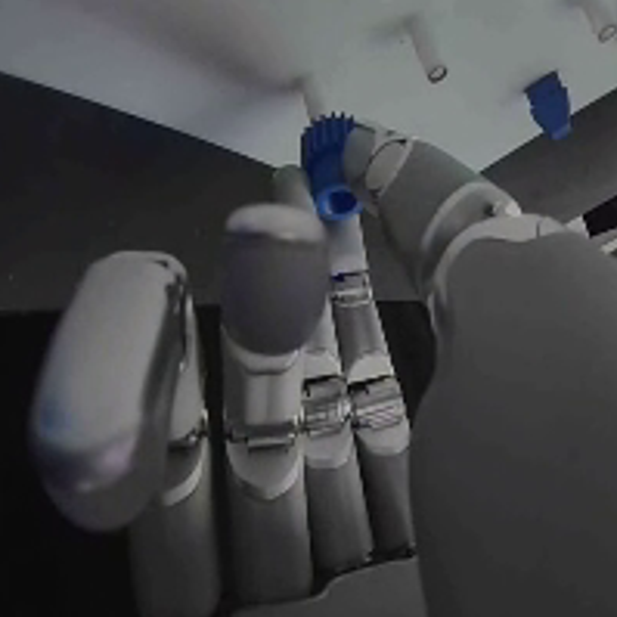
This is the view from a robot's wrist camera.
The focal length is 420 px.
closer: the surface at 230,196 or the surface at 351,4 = surface at 351,4
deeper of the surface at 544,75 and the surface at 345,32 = surface at 544,75
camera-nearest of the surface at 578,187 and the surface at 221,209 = surface at 221,209
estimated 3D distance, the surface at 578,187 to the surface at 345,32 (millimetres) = 361
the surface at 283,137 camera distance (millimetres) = 158
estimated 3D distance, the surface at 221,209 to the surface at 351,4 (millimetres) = 102
